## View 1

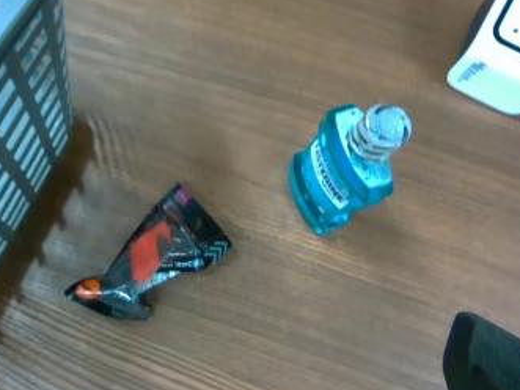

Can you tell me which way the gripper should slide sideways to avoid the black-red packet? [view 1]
right
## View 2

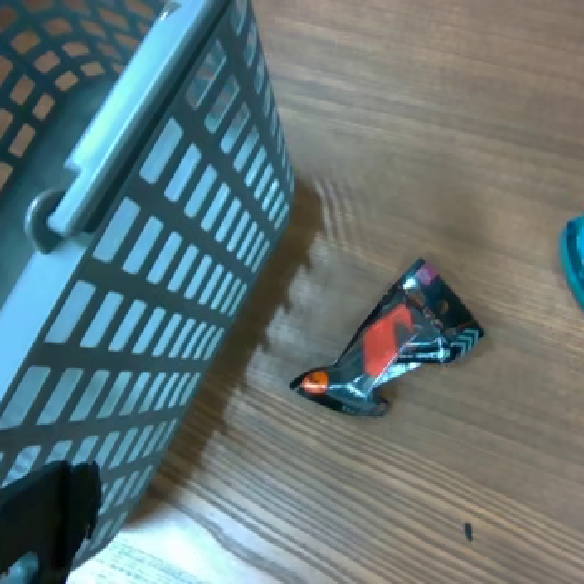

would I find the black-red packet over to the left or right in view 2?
right
